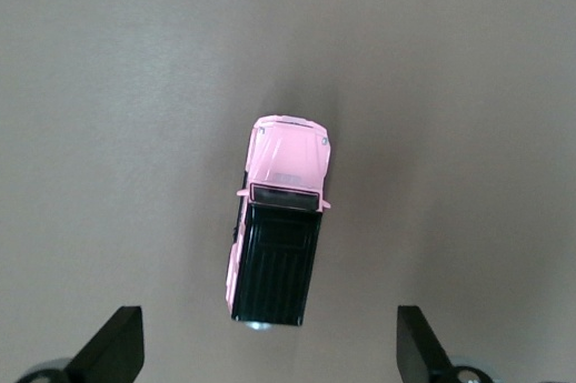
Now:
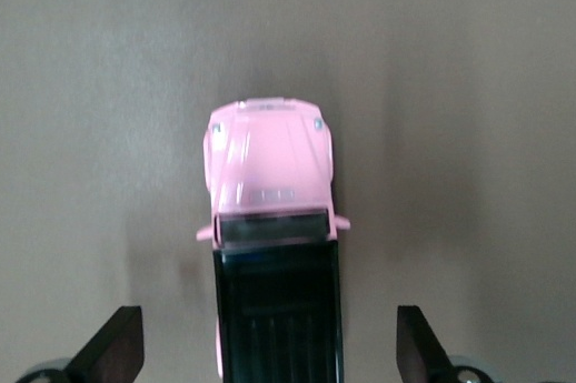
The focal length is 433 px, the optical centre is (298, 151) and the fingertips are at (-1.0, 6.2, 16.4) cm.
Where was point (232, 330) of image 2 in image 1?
[249, 252]
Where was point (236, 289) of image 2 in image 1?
[257, 229]
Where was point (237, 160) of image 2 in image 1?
[270, 153]
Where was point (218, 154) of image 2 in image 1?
[259, 147]
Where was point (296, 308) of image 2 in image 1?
[290, 248]
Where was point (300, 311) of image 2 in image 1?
[292, 250]
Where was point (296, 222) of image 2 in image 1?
[298, 197]
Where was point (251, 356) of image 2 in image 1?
[257, 271]
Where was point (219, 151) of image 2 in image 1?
[260, 145]
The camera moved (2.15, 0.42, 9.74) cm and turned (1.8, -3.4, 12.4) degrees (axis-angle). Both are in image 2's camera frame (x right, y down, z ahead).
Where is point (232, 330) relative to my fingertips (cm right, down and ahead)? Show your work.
In image 1: (249, 252)
Lens distortion: small
With the camera's turn undone = (249, 252) rotated by (-1.8, 3.4, -12.4) degrees = (299, 271)
Parallax in x = 299 − 232 = 67 px
Pixels from centre = 299 − 298 = 1 px
Depth = (focal length × move right − pixels from centre × move ahead) / parallax = (433 × 2.15 − 1 × 9.74) / 67 = (930.95 − 9.74) / 67 = 921.21 / 67 = 13.7 cm
Right of the camera = (x − centre x) × depth / focal length = (232 − 298) × 13.7 / 433 = -2.1 cm
Down from the camera = (y − centre y) × depth / focal length = (330 − 151) × 13.7 / 433 = 5.7 cm
Offset = (right, down, depth) − fingertips = (-2.1, 5.7, 13.7) − (-1.0, 6.2, 16.4) = (-1.1, -0.5, -2.7) cm
Between the fingers? maybe
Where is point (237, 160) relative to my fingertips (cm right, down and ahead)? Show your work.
In image 1: (270, 153)
Lens distortion: small
With the camera's turn undone = (270, 153) rotated by (-1.8, 3.4, -12.4) degrees = (298, 170)
Parallax in x = 298 − 237 = 61 px
Pixels from centre = 298 − 298 = 0 px
Depth = (focal length × move right − pixels from centre × move ahead) / parallax = (433 × 2.15 − 0 × 9.74) / 61 = (930.95 − 0) / 61 = 930.95 / 61 = 15.3 cm
Right of the camera = (x − centre x) × depth / focal length = (237 − 298) × 15.3 / 433 = -2.2 cm
Down from the camera = (y − centre y) × depth / focal length = (160 − 151) × 15.3 / 433 = 0.3 cm
Offset = (right, down, depth) − fingertips = (-2.2, 0.3, 15.3) − (-1.0, 6.2, 16.4) = (-1.2, -5.9, -1.1) cm
Between the fingers? no
